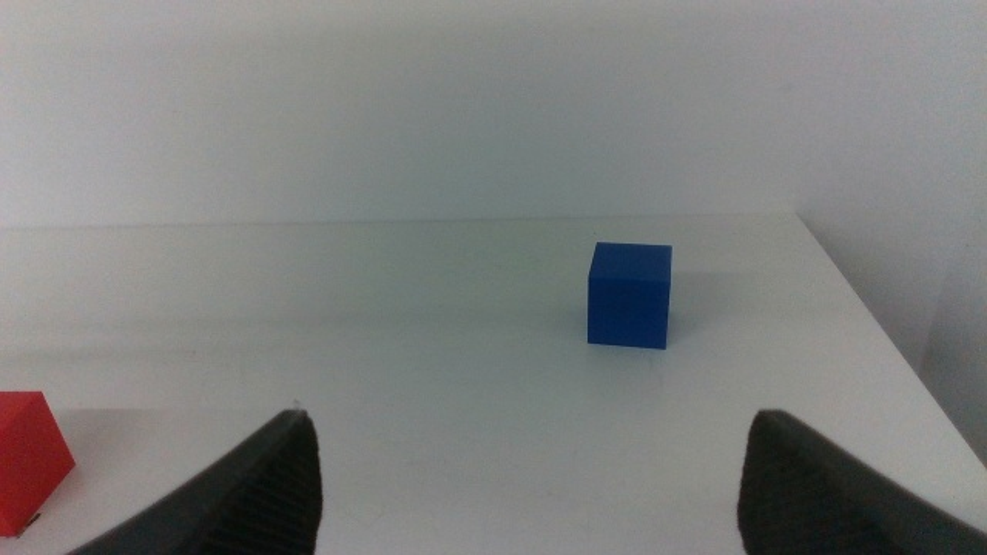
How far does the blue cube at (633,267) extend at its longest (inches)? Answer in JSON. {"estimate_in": 2.7}
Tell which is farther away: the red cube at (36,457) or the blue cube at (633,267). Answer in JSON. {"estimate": "blue cube"}
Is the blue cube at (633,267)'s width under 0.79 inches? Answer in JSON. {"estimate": false}
